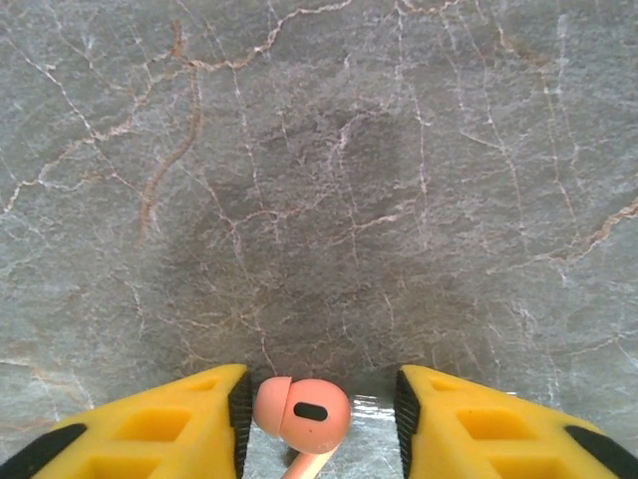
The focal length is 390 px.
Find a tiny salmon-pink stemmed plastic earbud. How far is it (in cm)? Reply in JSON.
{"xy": [306, 411], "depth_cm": 8.1}
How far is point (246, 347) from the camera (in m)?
0.092
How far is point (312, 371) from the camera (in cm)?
9.3
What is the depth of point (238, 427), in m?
0.081
